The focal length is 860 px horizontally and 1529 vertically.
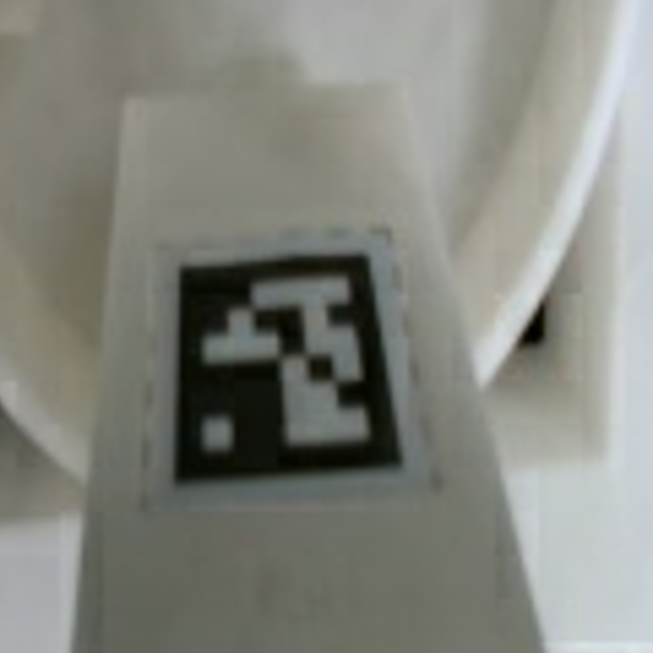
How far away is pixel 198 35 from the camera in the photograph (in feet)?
0.430

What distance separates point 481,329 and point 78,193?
5.9 cm

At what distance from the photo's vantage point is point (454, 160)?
5.05 inches

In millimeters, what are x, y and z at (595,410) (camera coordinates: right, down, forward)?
(40, 7, 133)

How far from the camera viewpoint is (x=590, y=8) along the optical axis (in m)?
0.119

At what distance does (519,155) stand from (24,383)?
0.234 ft

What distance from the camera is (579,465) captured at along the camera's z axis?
13.1 cm

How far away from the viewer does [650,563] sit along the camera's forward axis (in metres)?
0.134

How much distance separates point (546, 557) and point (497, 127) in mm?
37

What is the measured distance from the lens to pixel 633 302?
127 mm

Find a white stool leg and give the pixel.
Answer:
(291, 536)

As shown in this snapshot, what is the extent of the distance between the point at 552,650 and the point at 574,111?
0.153 feet

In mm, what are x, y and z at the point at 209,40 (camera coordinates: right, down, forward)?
(-18, -25, 131)

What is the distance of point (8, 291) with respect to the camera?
0.118 meters

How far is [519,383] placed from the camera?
145 mm
